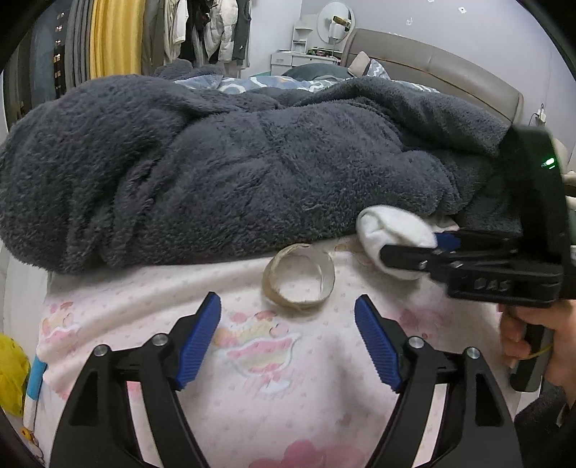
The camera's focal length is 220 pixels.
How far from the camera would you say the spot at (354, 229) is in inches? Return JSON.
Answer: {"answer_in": 7.8}
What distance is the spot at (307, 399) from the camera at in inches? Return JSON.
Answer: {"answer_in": 4.1}
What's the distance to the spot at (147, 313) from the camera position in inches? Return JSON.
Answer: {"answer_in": 4.8}
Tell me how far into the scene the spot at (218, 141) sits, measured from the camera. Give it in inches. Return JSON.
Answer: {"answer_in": 6.5}
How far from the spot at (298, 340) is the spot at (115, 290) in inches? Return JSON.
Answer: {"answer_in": 5.2}
